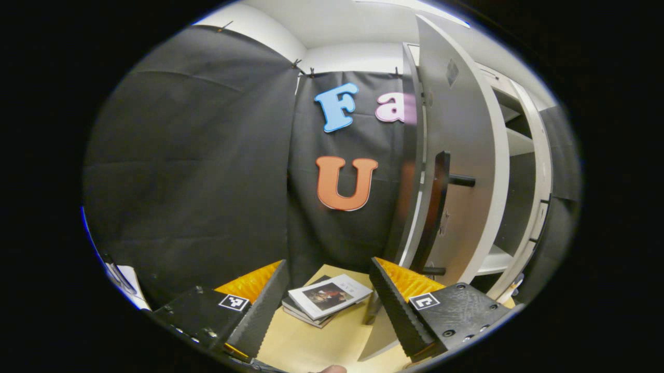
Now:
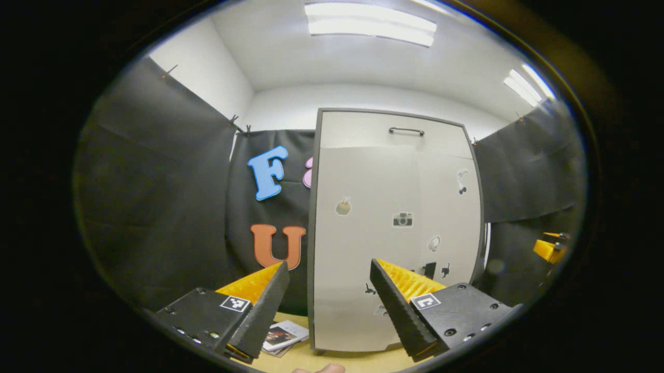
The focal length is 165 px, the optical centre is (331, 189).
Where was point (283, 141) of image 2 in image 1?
[352, 80]
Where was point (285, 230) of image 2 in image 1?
[355, 162]
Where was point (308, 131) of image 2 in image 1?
[377, 73]
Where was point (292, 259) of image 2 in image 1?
[360, 195]
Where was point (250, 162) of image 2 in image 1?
[317, 98]
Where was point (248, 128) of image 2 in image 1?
[311, 70]
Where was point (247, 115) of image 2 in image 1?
[306, 63]
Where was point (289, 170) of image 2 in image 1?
[361, 104]
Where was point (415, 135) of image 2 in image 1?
[493, 78]
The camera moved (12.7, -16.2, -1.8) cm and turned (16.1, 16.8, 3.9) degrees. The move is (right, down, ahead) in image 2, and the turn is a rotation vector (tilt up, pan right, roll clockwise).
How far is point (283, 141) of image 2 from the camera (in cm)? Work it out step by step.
In image 1: (352, 80)
Lens distortion: too large to triangulate
Estimated depth ≈ 100.6 cm
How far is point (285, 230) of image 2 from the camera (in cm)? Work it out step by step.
In image 1: (355, 162)
Lens distortion: too large to triangulate
Estimated depth ≈ 86.3 cm
